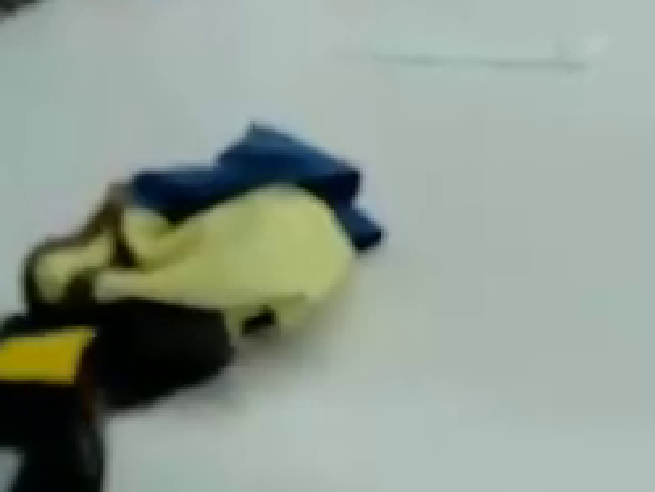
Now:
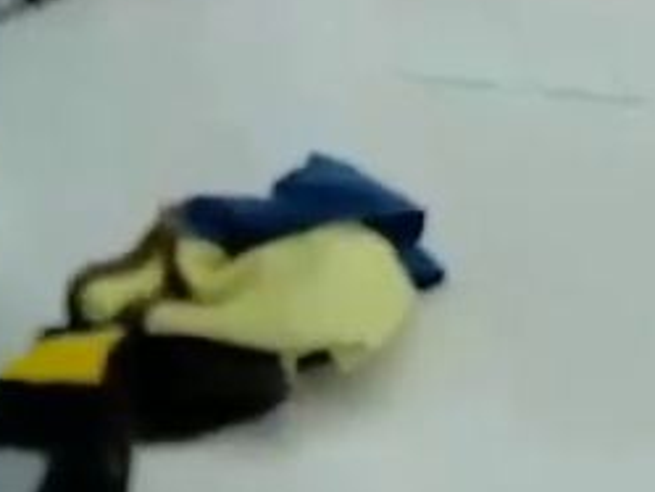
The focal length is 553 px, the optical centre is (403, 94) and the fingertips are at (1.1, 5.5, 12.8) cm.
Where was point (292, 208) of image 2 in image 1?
[231, 175]
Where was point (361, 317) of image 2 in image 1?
[299, 273]
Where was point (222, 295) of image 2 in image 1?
[165, 261]
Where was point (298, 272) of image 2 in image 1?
[238, 234]
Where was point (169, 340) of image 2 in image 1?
[117, 306]
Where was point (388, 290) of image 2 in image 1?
[325, 248]
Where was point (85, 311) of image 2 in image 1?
[40, 286]
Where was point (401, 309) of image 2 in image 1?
[339, 266]
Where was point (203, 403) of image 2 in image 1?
[149, 365]
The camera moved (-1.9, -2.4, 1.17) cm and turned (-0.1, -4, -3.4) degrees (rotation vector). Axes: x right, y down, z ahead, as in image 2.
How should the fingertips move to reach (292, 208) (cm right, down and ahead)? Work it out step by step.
Match in image 1: (231, 175)
Lens distortion: small
With the camera's turn undone = (231, 175) rotated by (0.1, 4, 3.4) degrees = (268, 163)
Shift in y = 163 − 208 = -45 px
Pixels from centre = 163 − 94 = 69 px
Depth = (focal length × move down − pixels from centre × move ahead) ÷ shift = (553 × (-2.4) − 69 × 1.17) ÷ (-45) = (-1327.2 − 80.73) ÷ (-45) = -1407.93 ÷ (-45) = 31.3 cm
Right of the camera ≈ -6.4 cm
Down from the camera ≈ 6.7 cm
From the fingertips = (right, down, depth) − fingertips = (-6.4, 6.7, 31.3) − (1.1, 5.5, 12.8) = (-7.5, 1.2, 18.5) cm
Between the fingers? no
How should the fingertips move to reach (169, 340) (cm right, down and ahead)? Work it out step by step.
Match in image 1: (117, 306)
Lens distortion: too large to triangulate
Depth by eye ≈ 24.5 cm
Right of the camera ≈ -11.9 cm
Down from the camera ≈ 12.6 cm
From the fingertips = (right, down, depth) − fingertips = (-11.9, 12.6, 24.5) − (1.1, 5.5, 12.8) = (-13.0, 7.1, 11.7) cm
Between the fingers? no
